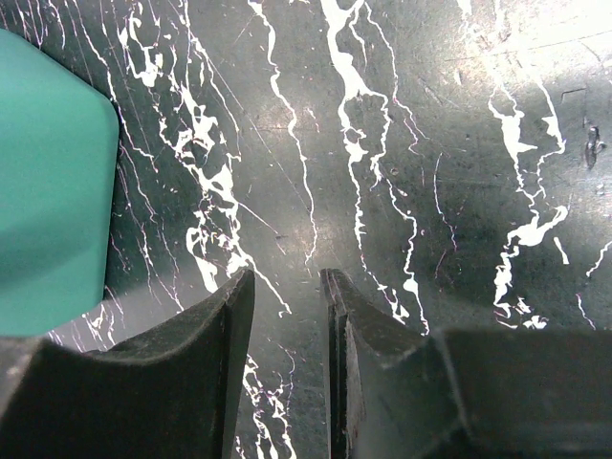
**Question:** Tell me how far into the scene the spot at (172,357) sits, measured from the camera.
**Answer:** approx. 2.3 inches

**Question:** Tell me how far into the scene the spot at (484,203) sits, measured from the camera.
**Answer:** approx. 6.0 inches

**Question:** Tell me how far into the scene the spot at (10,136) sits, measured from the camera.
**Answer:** approx. 8.0 inches

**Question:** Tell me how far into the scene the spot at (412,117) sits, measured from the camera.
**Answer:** approx. 6.2 inches

